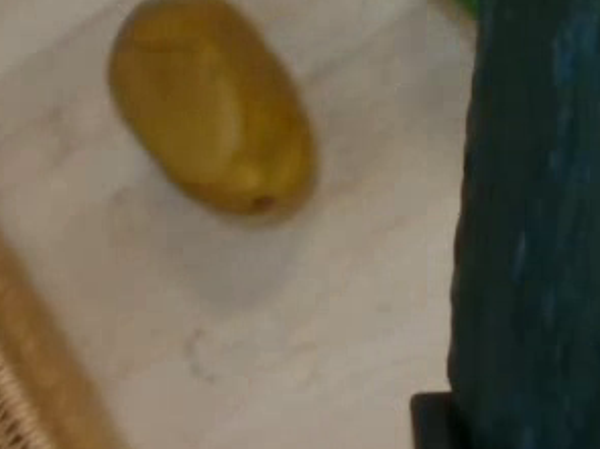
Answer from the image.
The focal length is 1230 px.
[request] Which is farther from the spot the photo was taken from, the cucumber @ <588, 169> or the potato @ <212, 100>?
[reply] the potato
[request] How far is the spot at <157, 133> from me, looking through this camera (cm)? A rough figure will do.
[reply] approximately 44 cm
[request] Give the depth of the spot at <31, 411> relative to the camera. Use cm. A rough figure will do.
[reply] approximately 42 cm
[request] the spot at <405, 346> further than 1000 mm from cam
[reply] no
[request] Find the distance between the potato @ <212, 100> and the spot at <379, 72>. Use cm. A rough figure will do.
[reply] approximately 7 cm
